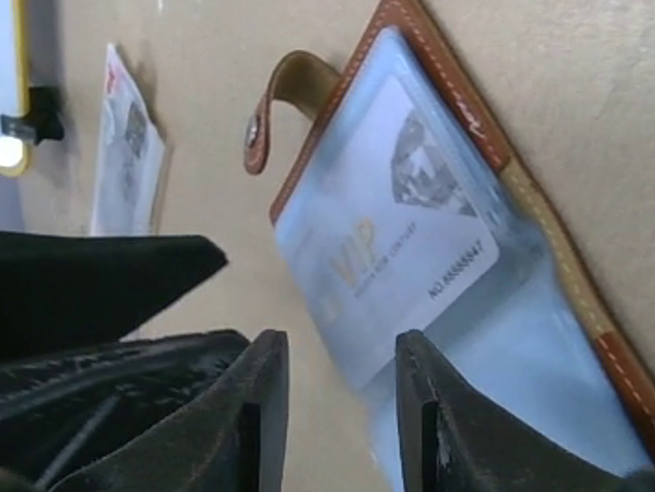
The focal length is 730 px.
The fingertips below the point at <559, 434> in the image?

No.

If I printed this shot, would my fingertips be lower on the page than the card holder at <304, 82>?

Yes.

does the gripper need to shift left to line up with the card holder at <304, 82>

Yes

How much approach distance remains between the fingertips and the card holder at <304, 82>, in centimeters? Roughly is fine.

10 cm or so.

